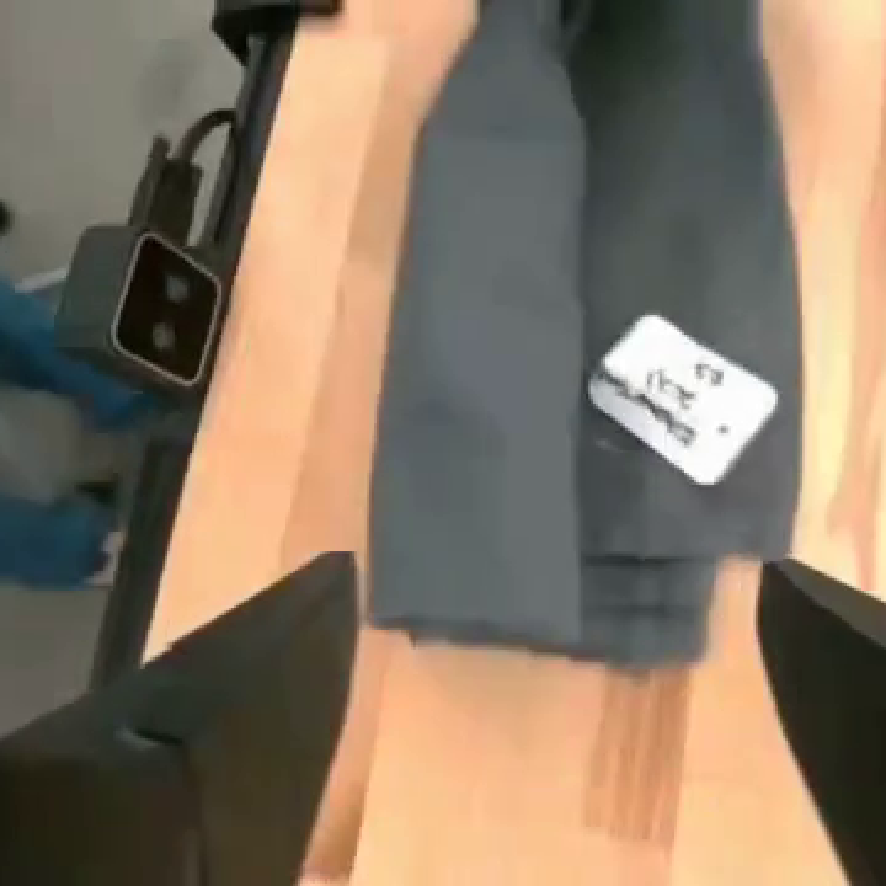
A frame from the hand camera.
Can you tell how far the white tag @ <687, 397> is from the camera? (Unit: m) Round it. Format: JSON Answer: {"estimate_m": 0.25}
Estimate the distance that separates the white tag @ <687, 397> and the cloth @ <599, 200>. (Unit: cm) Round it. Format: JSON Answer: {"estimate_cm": 8}
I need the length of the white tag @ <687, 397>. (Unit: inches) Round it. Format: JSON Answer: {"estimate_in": 2}
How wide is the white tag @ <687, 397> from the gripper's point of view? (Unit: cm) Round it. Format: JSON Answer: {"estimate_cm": 3}
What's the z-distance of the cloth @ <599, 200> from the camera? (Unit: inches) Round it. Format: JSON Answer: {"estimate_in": 11}
